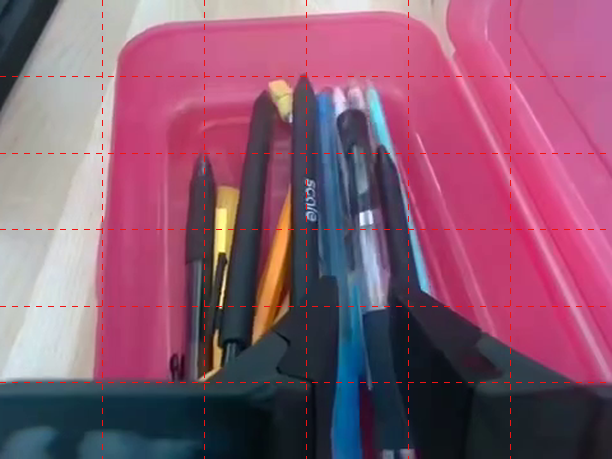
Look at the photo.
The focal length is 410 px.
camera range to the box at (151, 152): 18.1cm
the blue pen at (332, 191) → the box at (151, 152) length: 8.5cm
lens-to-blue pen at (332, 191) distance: 14.5cm
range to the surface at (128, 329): 13.2cm
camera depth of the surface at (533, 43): 15.9cm
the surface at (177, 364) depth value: 14.0cm
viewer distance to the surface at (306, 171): 15.1cm
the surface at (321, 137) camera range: 16.1cm
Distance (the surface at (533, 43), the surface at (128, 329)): 18.1cm
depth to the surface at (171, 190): 18.0cm
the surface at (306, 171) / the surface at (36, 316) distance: 11.4cm
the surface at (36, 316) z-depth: 15.8cm
